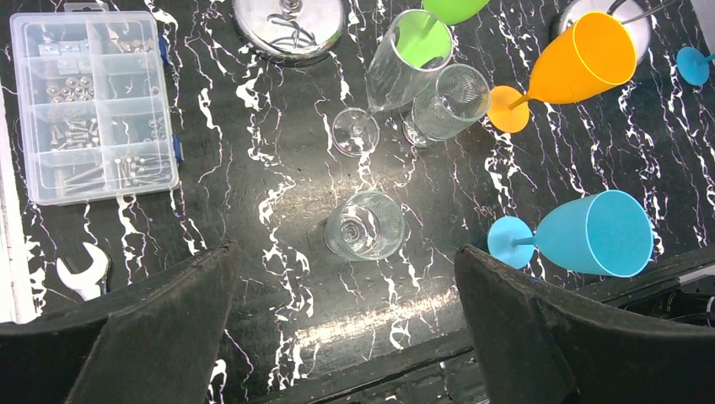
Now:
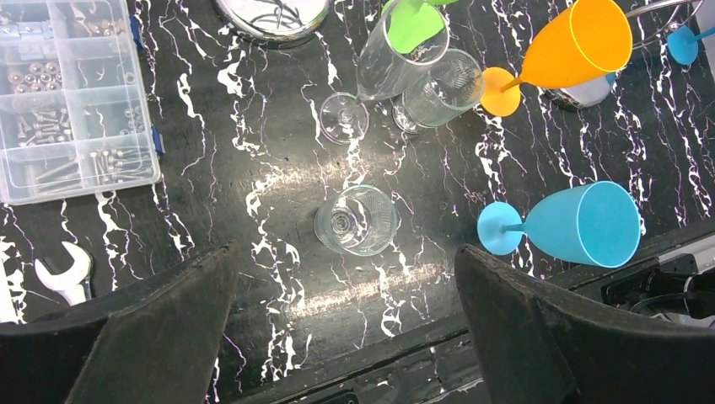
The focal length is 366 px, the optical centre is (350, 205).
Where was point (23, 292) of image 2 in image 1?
[43, 290]
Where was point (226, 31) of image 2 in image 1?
[246, 50]
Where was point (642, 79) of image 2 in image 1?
[653, 99]
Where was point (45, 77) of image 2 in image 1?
[79, 89]
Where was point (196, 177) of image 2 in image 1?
[212, 184]
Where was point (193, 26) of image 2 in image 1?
[215, 45]
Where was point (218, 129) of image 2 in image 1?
[235, 140]
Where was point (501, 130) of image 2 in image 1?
[510, 146]
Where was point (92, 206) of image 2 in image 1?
[113, 210]
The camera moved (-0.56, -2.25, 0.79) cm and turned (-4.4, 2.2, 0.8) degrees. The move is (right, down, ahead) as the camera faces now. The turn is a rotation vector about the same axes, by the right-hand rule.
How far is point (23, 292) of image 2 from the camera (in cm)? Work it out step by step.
In image 1: (43, 290)
Lens distortion: small
Without the rotation = (43, 290) rotated by (4.4, -2.2, -0.8) degrees = (24, 268)
Parallax in y = 268 - 292 = -24 px
Pixels from centre = 268 - 205 = 63 px
Depth = (focal length × move down - pixels from centre × move ahead) / parallax = (366 × (-2.25) - 63 × 0.79) / (-24) = (-823.5 - 49.77) / (-24) = -873.27 / (-24) = 36.4 cm
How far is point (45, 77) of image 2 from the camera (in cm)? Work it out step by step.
In image 1: (79, 89)
Lens distortion: small
Without the rotation = (79, 89) rotated by (4.4, -2.2, -0.8) degrees = (47, 57)
Parallax in y = 57 - 77 = -20 px
Pixels from centre = 57 - 205 = -148 px
Depth = (focal length × move down - pixels from centre × move ahead) / parallax = (366 × (-2.25) - (-148) × 0.79) / (-20) = (-823.5 - (-116.92)) / (-20) = -706.58 / (-20) = 35.3 cm
